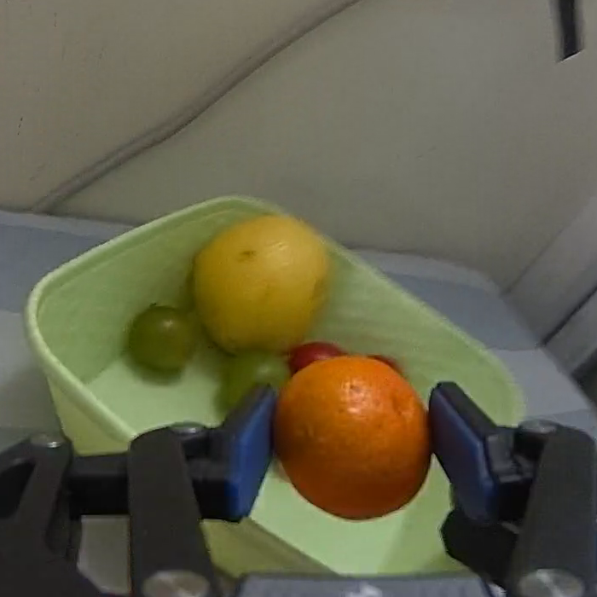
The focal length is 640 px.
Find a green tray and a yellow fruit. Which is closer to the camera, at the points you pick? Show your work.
Green tray: pixel (79, 312), depth ≈ 20.8 cm
Yellow fruit: pixel (259, 281), depth ≈ 24.9 cm
Depths: 20.8 < 24.9
Closer: green tray
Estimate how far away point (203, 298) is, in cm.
25.7
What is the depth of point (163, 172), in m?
0.32
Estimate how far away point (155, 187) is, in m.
0.32
